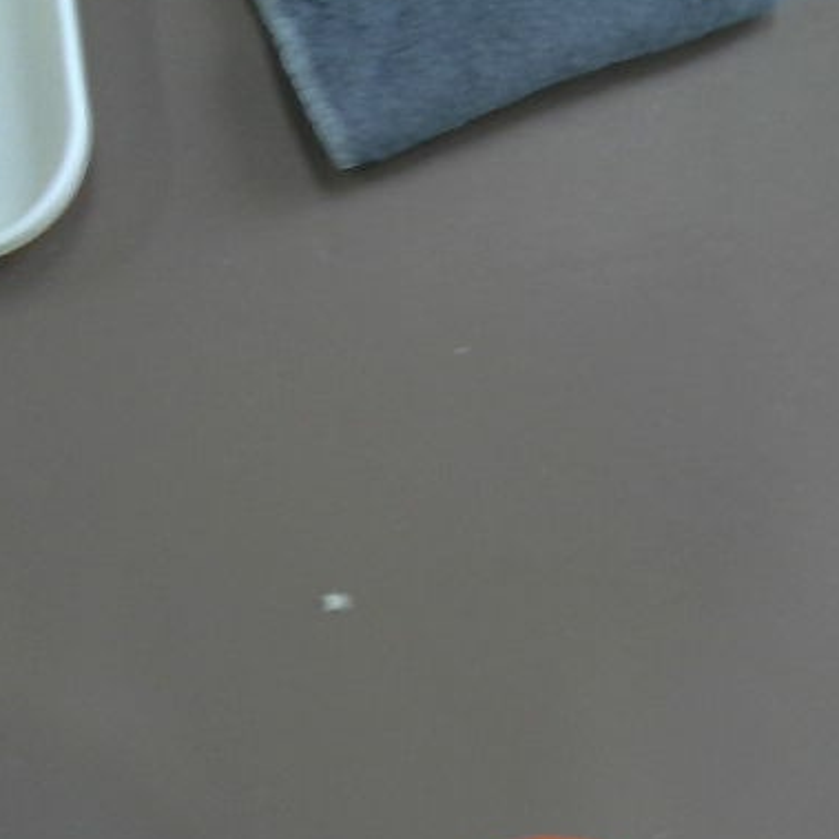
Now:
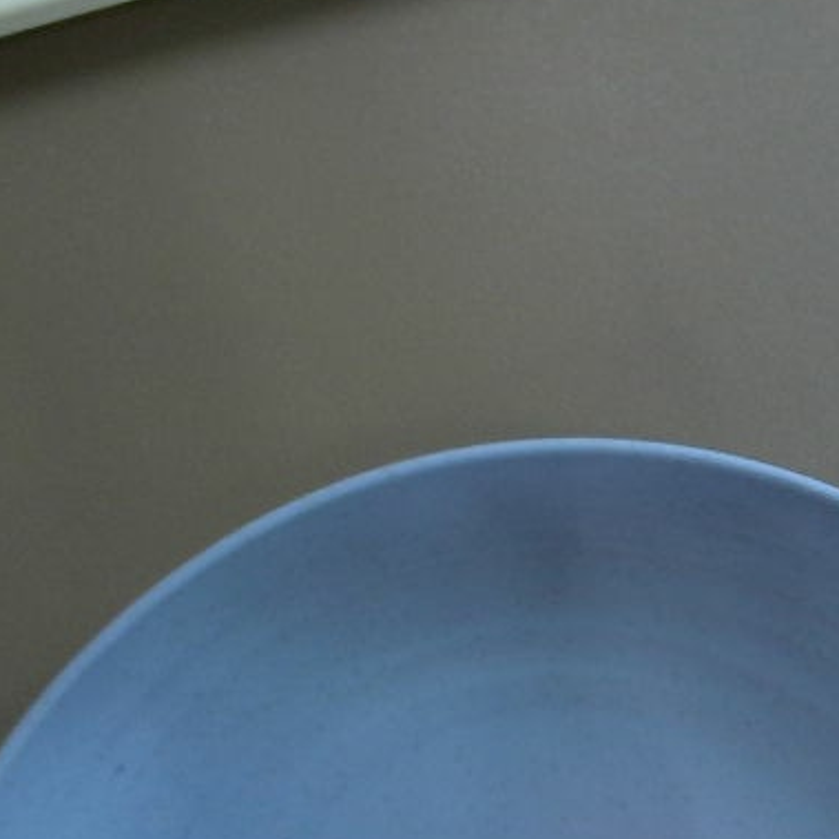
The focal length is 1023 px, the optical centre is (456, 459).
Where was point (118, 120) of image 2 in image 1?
out of view
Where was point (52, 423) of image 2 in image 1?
out of view
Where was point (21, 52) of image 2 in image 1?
out of view
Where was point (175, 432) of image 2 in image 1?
out of view
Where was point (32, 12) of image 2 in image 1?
out of view
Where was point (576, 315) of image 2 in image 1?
out of view
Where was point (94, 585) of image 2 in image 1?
out of view
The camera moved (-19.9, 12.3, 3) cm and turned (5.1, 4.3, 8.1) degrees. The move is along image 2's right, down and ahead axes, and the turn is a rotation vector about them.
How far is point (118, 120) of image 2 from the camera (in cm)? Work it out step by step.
In image 1: out of view, so can't triangulate
Depth by eye ≈ 21.6 cm
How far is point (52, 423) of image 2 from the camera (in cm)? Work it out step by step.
In image 1: out of view, so can't triangulate
Depth by eye ≈ 20.4 cm
